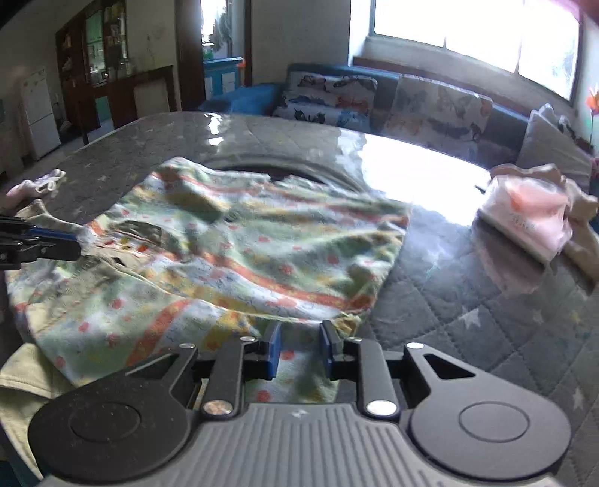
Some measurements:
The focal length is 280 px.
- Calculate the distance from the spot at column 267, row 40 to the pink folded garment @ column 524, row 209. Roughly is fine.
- The actual distance between the spot at column 267, row 40 and the pink folded garment @ column 524, row 209 is close to 223 cm.
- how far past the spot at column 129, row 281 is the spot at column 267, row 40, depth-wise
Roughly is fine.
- The distance from the camera to the spot at column 267, row 40 minus the distance to the spot at column 129, row 281 comes out to 147 cm.
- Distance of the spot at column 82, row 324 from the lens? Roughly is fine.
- Measured from the camera, the spot at column 82, row 324 is 15 cm away.
